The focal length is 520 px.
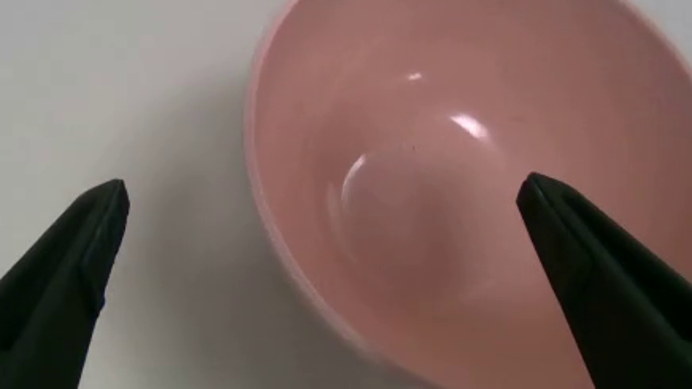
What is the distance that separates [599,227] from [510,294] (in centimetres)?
9.6

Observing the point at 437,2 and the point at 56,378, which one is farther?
the point at 437,2

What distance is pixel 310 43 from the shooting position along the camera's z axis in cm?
18.5

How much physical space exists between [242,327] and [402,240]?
74 millimetres

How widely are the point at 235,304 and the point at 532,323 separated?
0.356 ft

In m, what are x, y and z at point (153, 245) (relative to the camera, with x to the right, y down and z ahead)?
(-0.078, 0.020, 0.202)

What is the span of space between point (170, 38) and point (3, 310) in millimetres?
183

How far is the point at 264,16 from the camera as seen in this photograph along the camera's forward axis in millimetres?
252

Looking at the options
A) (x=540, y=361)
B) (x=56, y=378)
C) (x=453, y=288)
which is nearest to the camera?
(x=56, y=378)

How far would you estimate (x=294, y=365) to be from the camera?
198 mm

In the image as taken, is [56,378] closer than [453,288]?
Yes

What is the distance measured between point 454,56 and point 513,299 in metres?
0.10

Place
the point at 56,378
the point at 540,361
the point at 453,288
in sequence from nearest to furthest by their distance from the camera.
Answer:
the point at 56,378 → the point at 540,361 → the point at 453,288

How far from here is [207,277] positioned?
202 millimetres

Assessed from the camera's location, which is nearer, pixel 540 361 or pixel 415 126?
pixel 540 361

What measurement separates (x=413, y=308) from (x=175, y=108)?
0.13 meters

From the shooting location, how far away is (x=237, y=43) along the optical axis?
24.3cm

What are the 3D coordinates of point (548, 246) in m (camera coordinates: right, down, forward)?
(0.044, 0.012, 0.118)

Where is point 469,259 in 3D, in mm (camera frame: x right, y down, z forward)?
(49, 27, 217)

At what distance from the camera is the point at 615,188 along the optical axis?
0.19 meters

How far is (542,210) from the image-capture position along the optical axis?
121 mm

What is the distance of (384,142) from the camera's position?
226 millimetres

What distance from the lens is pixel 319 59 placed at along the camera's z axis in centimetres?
19.3
